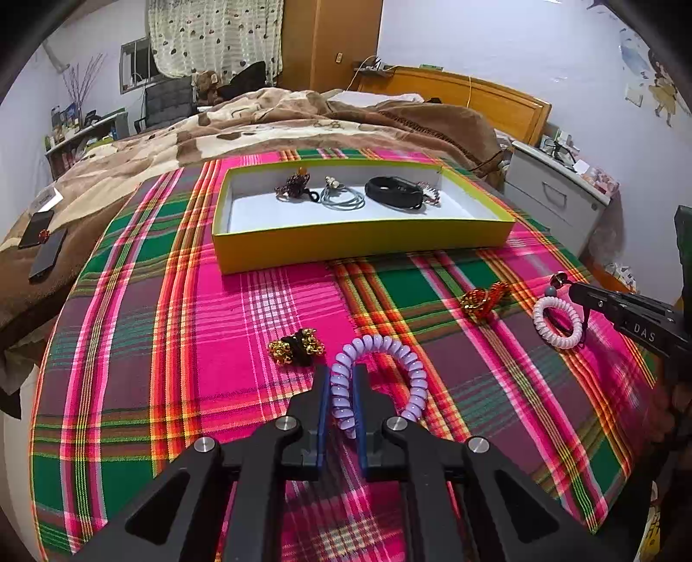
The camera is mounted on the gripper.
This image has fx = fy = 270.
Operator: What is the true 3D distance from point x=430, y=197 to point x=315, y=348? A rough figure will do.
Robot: 0.24 metres
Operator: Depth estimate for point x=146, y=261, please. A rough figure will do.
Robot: 0.18 metres
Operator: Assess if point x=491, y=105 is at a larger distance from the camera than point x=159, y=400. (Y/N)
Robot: Y
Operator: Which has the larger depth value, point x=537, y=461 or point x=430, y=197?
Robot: Point x=430, y=197
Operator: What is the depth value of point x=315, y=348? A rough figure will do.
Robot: 0.14 metres
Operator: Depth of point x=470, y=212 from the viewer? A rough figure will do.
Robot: 0.29 metres
